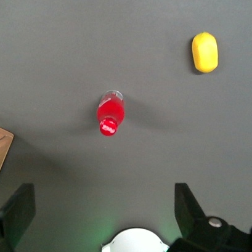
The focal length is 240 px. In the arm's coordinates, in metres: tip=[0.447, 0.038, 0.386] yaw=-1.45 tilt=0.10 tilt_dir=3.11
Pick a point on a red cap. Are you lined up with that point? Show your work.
Red cap: at (108, 125)
Going straight down, the gripper lands at: (114, 97)
Gap right in the image ~ -0.008 m
Gap up in the image ~ -0.024 m
Image right, in the arm's axes = (cos(yaw), sin(yaw)) = (cos(-1.45), sin(-1.45)) = (0.121, -0.993)
Image up, in the arm's axes = (-sin(yaw), cos(yaw)) = (0.993, 0.121)
Move = gap right * image right + gap up * image up = -0.008 * (0.121, -0.993) + (-0.024) * (0.993, 0.121) = (-0.025, 0.005) m
Target = tip + move = (0.447, 0.038) + (-0.025, 0.005) = (0.422, 0.043) m
Distance to move = sqrt((-0.025)**2 + 0.005**2) = 0.025 m
Lined up (within 0.02 m)? 0.025 >= 0.02, so no
